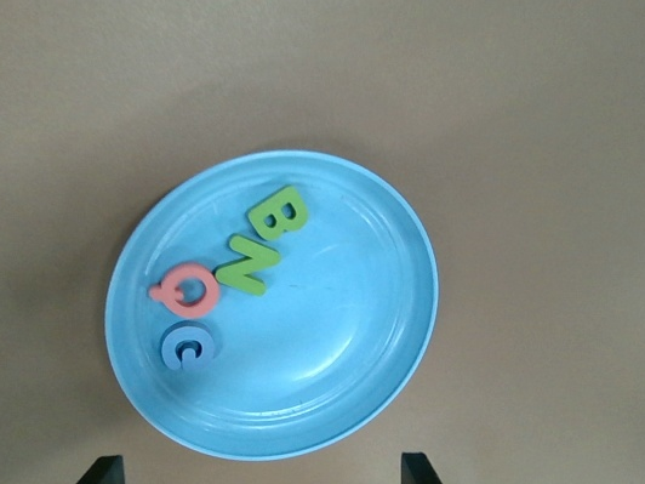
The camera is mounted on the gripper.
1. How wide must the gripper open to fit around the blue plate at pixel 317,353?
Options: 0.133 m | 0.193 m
0.193 m
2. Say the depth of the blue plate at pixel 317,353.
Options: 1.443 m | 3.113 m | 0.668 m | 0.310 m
0.310 m
